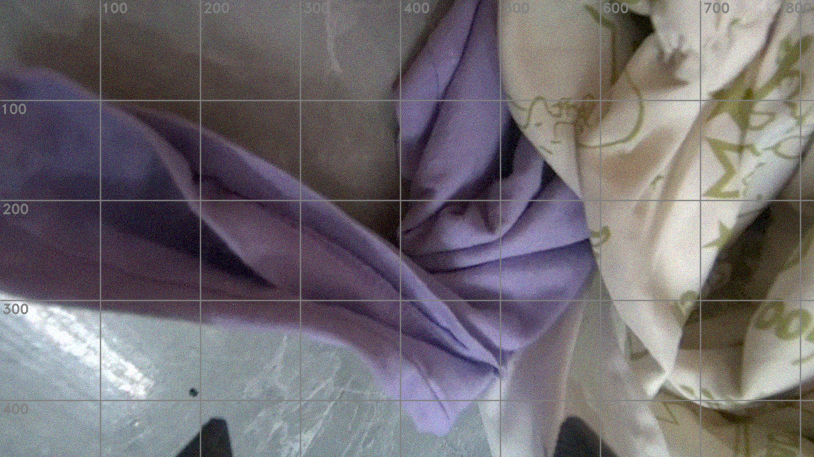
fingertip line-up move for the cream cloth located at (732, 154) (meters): 0.089 to the right; 0.046 up
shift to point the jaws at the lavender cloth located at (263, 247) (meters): 0.030 to the left; 0.033 up
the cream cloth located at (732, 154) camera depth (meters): 0.113
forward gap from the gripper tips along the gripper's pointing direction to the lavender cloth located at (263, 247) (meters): 0.023
